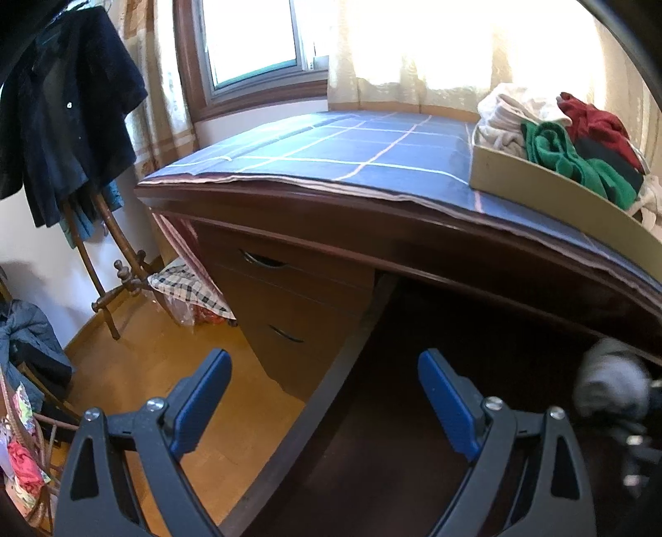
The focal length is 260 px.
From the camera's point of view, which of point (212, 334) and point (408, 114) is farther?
point (212, 334)

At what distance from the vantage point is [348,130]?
1.037ft

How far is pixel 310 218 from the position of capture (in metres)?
0.172

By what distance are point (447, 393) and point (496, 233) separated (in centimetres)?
8.7

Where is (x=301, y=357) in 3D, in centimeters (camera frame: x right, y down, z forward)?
(-4.3, 14.0, 45.6)

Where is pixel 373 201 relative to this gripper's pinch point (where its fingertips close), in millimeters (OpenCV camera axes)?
(29, -82, 10)

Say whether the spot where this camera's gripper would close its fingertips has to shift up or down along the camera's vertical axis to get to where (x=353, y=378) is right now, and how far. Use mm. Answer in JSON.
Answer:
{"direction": "down", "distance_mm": 27}

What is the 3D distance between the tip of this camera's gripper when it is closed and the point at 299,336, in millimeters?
275

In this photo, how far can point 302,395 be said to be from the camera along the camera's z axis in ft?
2.211

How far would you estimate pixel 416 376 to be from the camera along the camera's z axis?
8.16 inches

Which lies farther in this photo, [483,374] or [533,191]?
[483,374]

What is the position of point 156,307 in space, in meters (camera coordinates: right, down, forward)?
(-0.897, 0.136, 1.136)

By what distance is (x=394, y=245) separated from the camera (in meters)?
0.154

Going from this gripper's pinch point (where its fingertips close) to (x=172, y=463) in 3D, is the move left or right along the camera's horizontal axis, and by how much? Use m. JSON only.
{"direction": "left", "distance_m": 0.038}

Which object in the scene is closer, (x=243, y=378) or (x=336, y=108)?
(x=336, y=108)

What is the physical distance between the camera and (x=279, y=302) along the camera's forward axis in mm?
358

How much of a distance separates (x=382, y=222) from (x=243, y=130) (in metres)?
0.992

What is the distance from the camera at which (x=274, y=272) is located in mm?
316

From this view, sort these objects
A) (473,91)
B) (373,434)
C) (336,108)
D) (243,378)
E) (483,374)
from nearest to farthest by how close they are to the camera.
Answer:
(373,434) < (483,374) < (473,91) < (336,108) < (243,378)

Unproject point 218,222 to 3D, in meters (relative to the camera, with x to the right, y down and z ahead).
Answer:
(-0.111, -0.063, 0.244)

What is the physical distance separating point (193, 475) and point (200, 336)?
23.04 inches

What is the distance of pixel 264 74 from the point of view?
2.308 ft

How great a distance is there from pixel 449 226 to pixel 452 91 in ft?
1.934

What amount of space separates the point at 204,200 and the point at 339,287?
166 mm

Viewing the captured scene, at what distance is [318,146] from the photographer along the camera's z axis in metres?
0.250

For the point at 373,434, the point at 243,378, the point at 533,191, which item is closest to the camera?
the point at 533,191

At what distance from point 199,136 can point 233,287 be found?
3.467 ft
